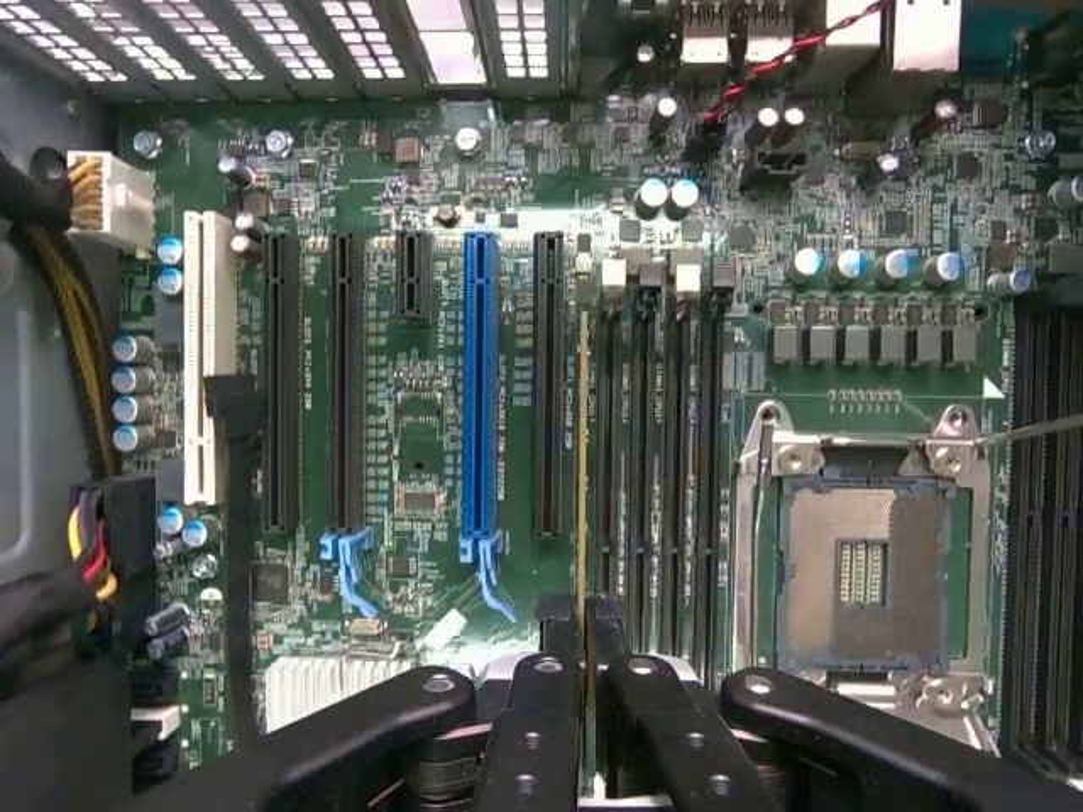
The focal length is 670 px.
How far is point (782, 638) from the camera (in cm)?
20.1
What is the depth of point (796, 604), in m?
0.201
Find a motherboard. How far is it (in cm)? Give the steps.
Position in the image: (559, 354)
Endpoints: (123, 434), (1008, 412)
Size in pixels = sqrt((1008 - 123)^2 + (434 - 412)^2) = 885 px
Physical size: about 26.8 cm
Distance from the camera = focal length * physical size / size in pixels = 670 * 26.8 / 885 = 20.3 cm
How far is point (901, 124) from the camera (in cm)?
19.7
